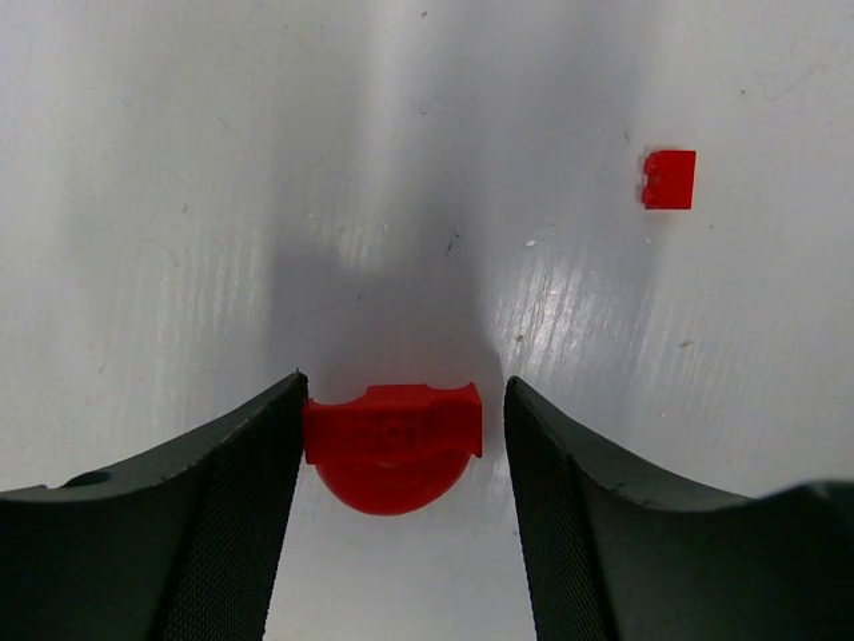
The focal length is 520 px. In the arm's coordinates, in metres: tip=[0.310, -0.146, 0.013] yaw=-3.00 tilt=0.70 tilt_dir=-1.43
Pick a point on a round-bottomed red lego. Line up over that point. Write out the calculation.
Round-bottomed red lego: pixel (394, 448)
Going straight down, the gripper lands at: (404, 385)
Error right in the image ≈ -0.003 m
Error up in the image ≈ -0.015 m
Image right, in the arm's axes = (cos(yaw), sin(yaw)) = (cos(-3.00), sin(-3.00)) = (-0.990, -0.141)
Image up, in the arm's axes = (-sin(yaw), cos(yaw)) = (0.141, -0.990)
Move = error right * image right + error up * image up = -0.003 * (-0.990, -0.141) + (-0.015) * (0.141, -0.990) = (0.001, 0.015) m
Target = tip + move = (0.310, -0.146) + (0.001, 0.015) = (0.311, -0.131) m
Distance to move = sqrt(0.001^2 + 0.015^2) = 0.015 m
Lined up before moving (within 0.02 m)? 0.015 < 0.02, so yes
